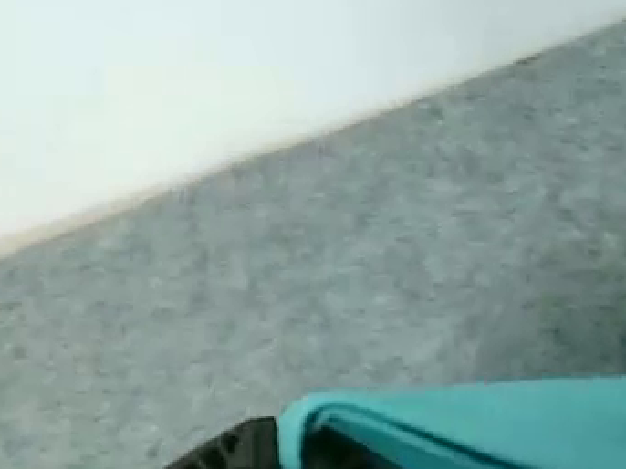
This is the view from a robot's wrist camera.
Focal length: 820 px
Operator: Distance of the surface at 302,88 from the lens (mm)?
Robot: Roughly 364 mm.
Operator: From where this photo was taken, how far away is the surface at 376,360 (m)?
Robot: Roughly 0.317 m.
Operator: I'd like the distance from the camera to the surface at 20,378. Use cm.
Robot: Roughly 37.5 cm.
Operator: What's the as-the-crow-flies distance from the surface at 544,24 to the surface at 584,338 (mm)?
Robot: Roughly 139 mm.
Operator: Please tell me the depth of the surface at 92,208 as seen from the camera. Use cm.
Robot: Roughly 40.8 cm.
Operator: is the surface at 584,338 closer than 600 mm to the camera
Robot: Yes.
